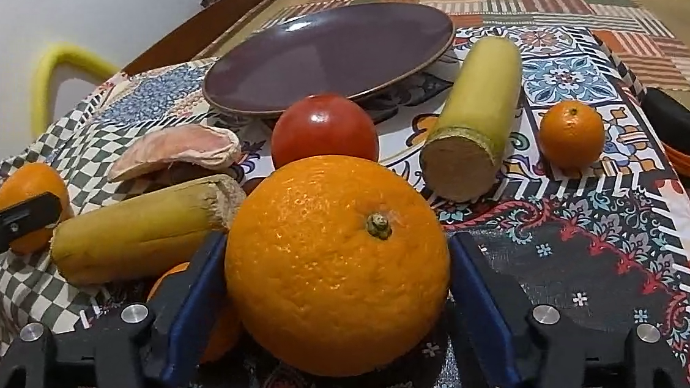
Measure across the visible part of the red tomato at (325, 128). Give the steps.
Actual span ≈ 4.4 cm
Endpoints: (273, 133), (374, 125)
Span in the image = √((374 - 273)² + (133 - 125)²) = 101 px
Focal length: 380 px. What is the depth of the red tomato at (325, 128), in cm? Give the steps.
Depth = focal length · actual span / span in the image = 380 · 4.4 / 101 = 16.6 cm
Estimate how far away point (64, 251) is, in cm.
14.2
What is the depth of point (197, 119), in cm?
28.5
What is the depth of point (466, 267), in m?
0.093
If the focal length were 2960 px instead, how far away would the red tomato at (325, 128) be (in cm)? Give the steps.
Depth = focal length · actual span / span in the image = 2960 · 4.4 / 101 = 129.0 cm
